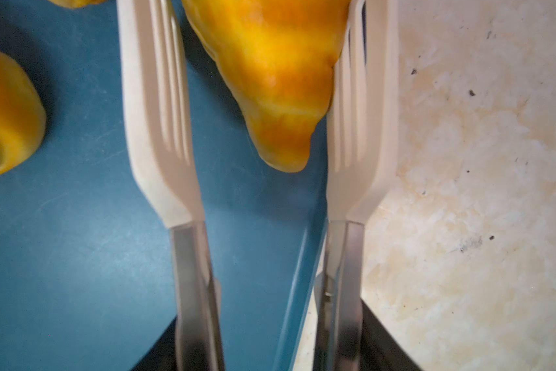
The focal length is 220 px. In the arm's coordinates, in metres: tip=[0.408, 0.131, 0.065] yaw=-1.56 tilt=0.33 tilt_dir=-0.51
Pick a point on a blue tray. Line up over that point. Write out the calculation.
Blue tray: at (65, 301)
Where the gripper would land: (255, 242)
Offset right in the picture ≈ -0.112 m
Offset up in the picture ≈ -0.027 m
Picture right, in the arm's axes = (cos(yaw), sin(yaw)) = (cos(-1.56), sin(-1.56)) = (0.011, -1.000)
Picture up, in the arm's axes = (-sin(yaw), cos(yaw)) = (1.000, 0.011)
Move = offset right · picture right + offset up · picture up = -0.112 · (0.011, -1.000) + (-0.027) · (1.000, 0.011) = (-0.028, 0.112) m
Target = tip + move = (0.408, 0.131) + (-0.028, 0.112) = (0.380, 0.243) m
Distance to move = √((-0.028)² + 0.112²) = 0.115 m
Lined up before moving (within 0.02 m)? 0.115 ≥ 0.02, so no
